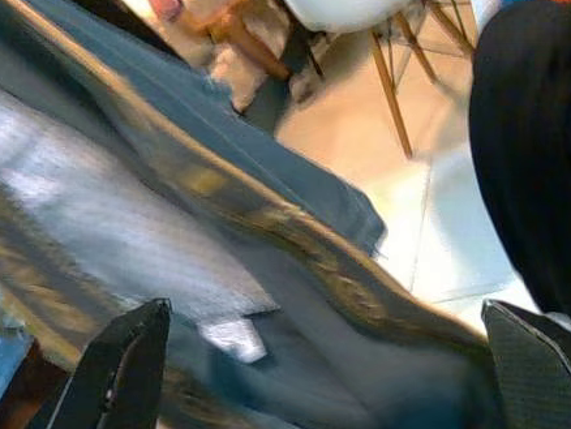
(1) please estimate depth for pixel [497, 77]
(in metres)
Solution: roughly 0.313m
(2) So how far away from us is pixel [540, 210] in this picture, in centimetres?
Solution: roughly 29.9cm
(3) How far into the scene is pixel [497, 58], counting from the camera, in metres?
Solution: roughly 0.321m
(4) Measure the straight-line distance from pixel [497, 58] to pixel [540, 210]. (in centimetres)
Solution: roughly 9.6cm
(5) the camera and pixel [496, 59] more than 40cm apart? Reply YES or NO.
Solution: NO
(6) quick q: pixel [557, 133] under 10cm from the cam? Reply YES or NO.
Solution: NO
